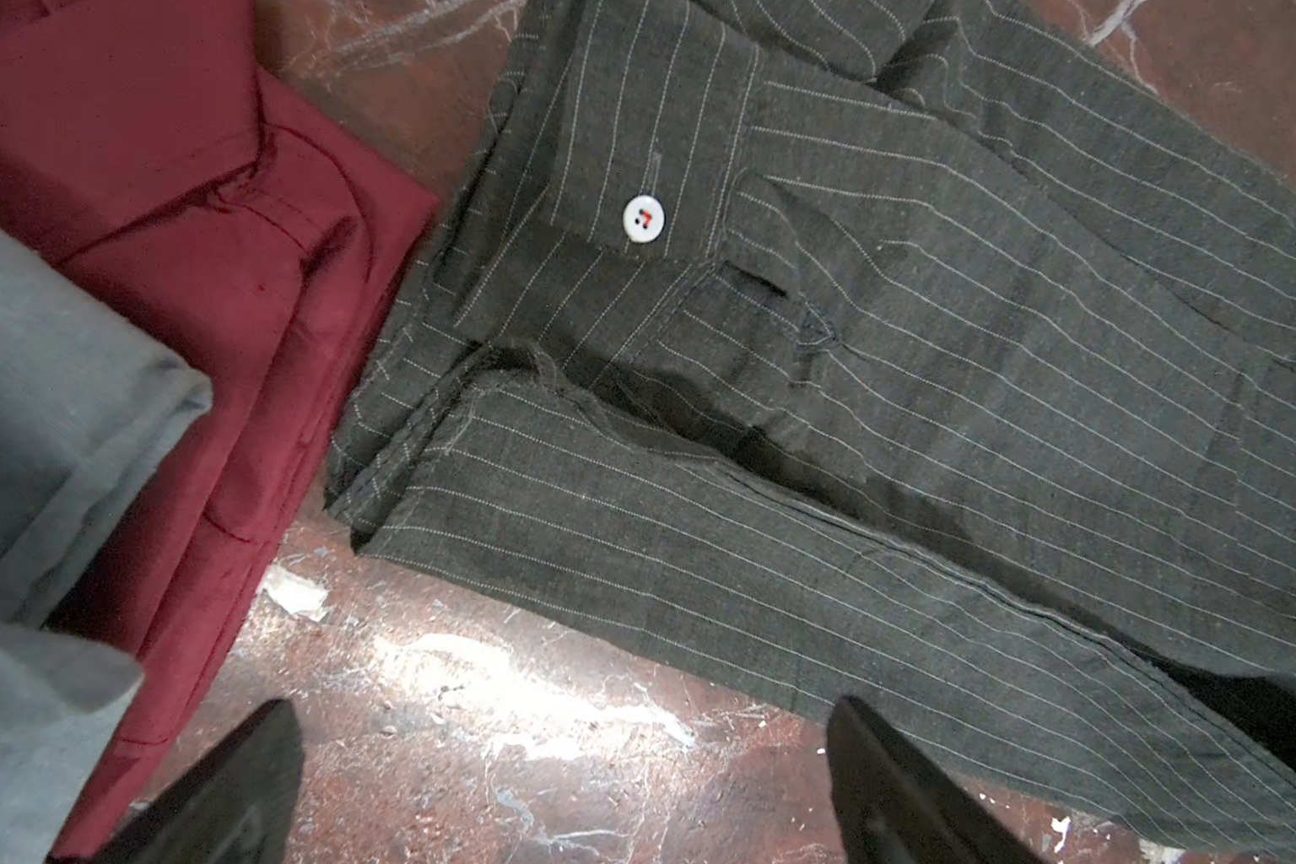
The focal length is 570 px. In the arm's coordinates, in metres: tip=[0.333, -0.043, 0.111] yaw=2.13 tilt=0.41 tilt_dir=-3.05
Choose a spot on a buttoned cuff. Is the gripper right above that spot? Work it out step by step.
Buttoned cuff: at (660, 67)
Where the gripper would land: (503, 551)
Gap right in the picture ≈ 0.039 m
Gap up in the picture ≈ 0.129 m
Picture right, in the arm's axes = (cos(yaw), sin(yaw)) = (cos(2.13), sin(2.13)) = (-0.531, 0.848)
Picture up, in the arm's axes = (-sin(yaw), cos(yaw)) = (-0.848, -0.531)
Move = gap right * picture right + gap up * picture up = 0.039 * (-0.531, 0.848) + 0.129 * (-0.848, -0.531) = (-0.130, -0.035) m
Goal = tip + move = (0.333, -0.043) + (-0.130, -0.035) = (0.203, -0.078) m
Length of the move = sqrt((-0.130)^2 + (-0.035)^2) = 0.135 m
Lined up (within 0.02 m)? 0.135 >= 0.02, so no
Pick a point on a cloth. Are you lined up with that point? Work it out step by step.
Cloth: at (935, 440)
Where the gripper would land: (503, 551)
Gap right in the picture ≈ 0.157 m
Gap up in the picture ≈ 0.029 m
Picture right, in the arm's axes = (cos(yaw), sin(yaw)) = (cos(2.13), sin(2.13)) = (-0.531, 0.848)
Picture up, in the arm's axes = (-sin(yaw), cos(yaw)) = (-0.848, -0.531)
Move = gap right * picture right + gap up * picture up = 0.157 * (-0.531, 0.848) + 0.029 * (-0.848, -0.531) = (-0.108, 0.118) m
Goal = tip + move = (0.333, -0.043) + (-0.108, 0.118) = (0.225, 0.075) m
Length of the move = sqrt((-0.108)^2 + 0.118^2) = 0.160 m
Lined up (within 0.02 m)? 0.160 >= 0.02, so no
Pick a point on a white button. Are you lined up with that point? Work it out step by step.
White button: at (643, 215)
Where the gripper would land: (503, 551)
Gap right in the picture ≈ 0.037 m
Gap up in the picture ≈ 0.095 m
Picture right, in the arm's axes = (cos(yaw), sin(yaw)) = (cos(2.13), sin(2.13)) = (-0.531, 0.848)
Picture up, in the arm's axes = (-sin(yaw), cos(yaw)) = (-0.848, -0.531)
Move = gap right * picture right + gap up * picture up = 0.037 * (-0.531, 0.848) + 0.095 * (-0.848, -0.531) = (-0.100, -0.019) m
Goal = tip + move = (0.333, -0.043) + (-0.100, -0.019) = (0.233, -0.062) m
Length of the move = sqrt((-0.100)^2 + (-0.019)^2) = 0.102 m
Lined up (within 0.02 m)? 0.102 >= 0.02, so no
